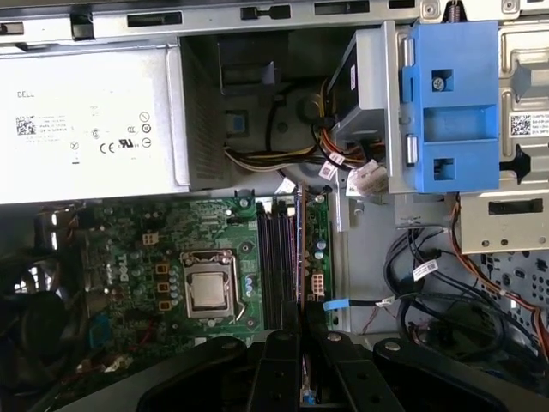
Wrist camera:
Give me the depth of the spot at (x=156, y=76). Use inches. about 7.0 inches
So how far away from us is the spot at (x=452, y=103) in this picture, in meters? about 0.164 meters
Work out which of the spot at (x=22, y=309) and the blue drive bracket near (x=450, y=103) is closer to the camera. the blue drive bracket near (x=450, y=103)
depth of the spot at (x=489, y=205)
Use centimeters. about 17.7 centimeters
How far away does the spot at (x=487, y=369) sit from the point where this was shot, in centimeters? about 27.4 centimeters
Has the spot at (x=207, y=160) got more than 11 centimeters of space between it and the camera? yep
